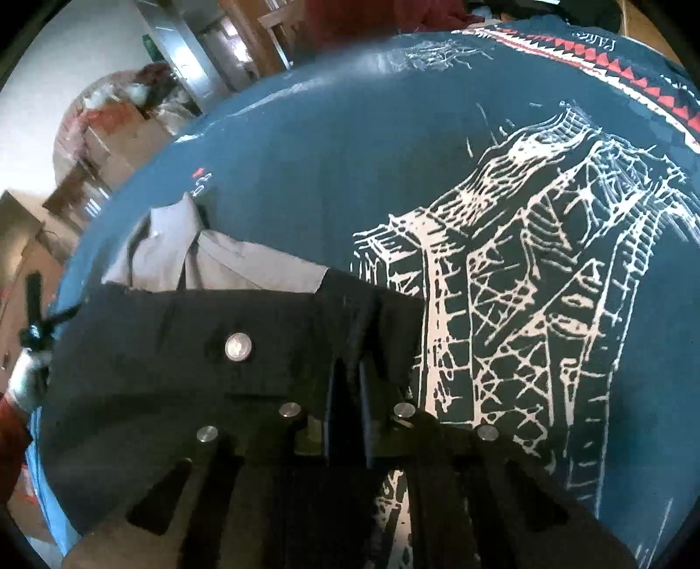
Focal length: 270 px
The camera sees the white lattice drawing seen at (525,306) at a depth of 81 mm.
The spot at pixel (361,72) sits 335 mm from the camera.
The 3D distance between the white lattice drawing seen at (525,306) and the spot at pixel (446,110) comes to 168 mm.
